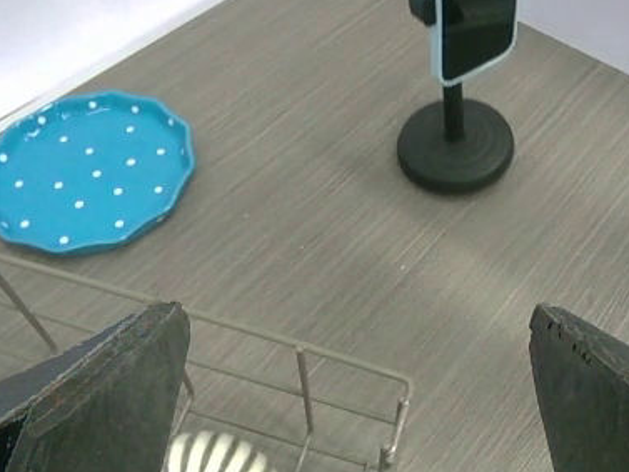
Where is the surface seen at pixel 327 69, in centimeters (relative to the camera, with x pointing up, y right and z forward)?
(18.5, 1.6, 73.0)

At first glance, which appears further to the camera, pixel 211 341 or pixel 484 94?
pixel 484 94

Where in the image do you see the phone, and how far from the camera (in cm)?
[479, 19], 45.9 cm

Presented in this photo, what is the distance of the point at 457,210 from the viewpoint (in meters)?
0.602

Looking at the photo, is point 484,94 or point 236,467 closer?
point 236,467

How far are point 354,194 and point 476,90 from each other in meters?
0.199

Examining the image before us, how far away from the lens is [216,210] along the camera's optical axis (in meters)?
0.616

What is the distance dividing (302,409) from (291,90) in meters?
0.359

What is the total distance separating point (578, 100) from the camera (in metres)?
0.685

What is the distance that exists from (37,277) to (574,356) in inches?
21.40

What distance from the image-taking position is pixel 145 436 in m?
0.124

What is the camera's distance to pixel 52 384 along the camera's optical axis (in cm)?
9.7

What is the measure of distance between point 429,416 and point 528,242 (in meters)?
0.189

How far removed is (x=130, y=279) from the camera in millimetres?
574

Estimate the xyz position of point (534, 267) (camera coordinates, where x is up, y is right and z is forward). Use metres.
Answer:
(-0.028, 0.193, 0.560)

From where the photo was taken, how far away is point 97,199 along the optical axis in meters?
0.618

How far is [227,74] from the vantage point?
732 mm

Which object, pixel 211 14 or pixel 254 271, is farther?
pixel 211 14
